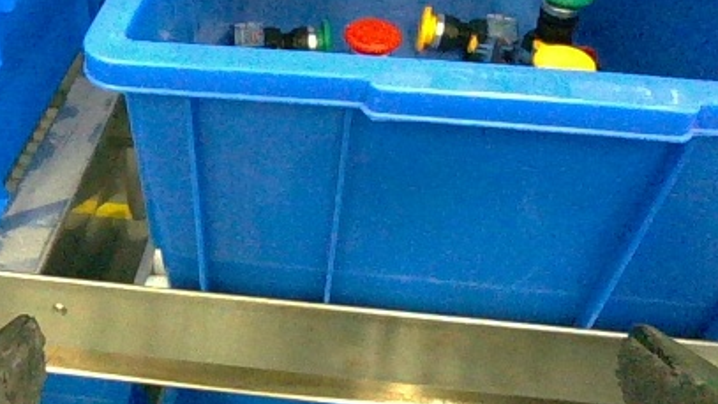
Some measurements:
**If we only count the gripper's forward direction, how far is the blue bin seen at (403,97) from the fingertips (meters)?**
0.173 meters forward.

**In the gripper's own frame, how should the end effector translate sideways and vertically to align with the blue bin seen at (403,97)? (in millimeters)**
Move the gripper 46 millimeters right and 37 millimeters down.

